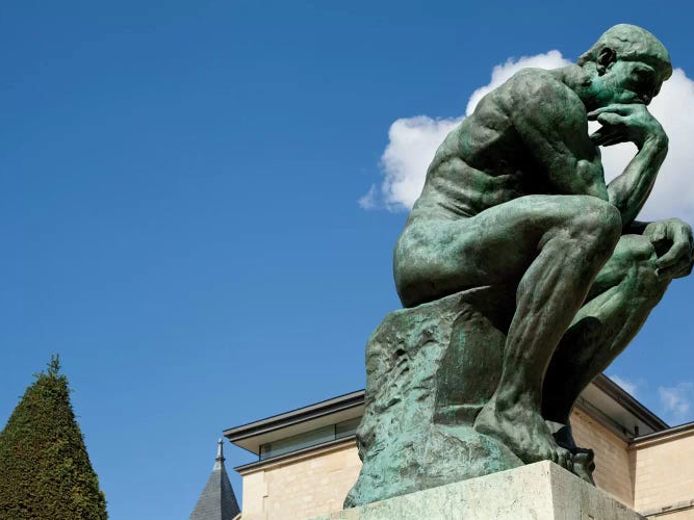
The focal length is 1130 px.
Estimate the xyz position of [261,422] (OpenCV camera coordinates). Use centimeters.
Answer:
(-233, 445, 3086)

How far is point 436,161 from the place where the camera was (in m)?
5.10

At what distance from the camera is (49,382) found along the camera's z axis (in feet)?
67.4

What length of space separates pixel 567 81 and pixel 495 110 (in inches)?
15.4

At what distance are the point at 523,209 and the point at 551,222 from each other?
130mm

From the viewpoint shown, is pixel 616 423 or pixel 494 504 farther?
pixel 616 423

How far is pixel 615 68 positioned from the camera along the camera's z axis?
5038 millimetres

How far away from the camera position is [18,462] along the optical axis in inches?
754

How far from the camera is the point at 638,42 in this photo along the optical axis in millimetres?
5021

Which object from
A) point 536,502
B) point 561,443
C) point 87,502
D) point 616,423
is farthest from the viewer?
point 616,423

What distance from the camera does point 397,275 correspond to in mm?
4954

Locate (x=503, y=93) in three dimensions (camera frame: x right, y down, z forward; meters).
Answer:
(0.67, -0.72, 4.85)

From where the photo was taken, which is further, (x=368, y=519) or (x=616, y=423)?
(x=616, y=423)

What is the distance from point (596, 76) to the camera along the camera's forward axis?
5035 millimetres

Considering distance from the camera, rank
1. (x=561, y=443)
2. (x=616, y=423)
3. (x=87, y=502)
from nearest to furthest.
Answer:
(x=561, y=443) → (x=87, y=502) → (x=616, y=423)

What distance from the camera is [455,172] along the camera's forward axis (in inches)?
196

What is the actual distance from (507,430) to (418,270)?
82cm

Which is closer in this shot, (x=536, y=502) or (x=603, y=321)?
(x=536, y=502)

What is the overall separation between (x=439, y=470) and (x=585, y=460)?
1.94ft

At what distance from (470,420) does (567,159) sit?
1.15 m

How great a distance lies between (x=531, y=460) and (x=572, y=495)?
0.30 metres

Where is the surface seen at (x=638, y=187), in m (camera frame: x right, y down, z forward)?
(1.25, -0.31, 4.84)

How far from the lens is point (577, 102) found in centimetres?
477
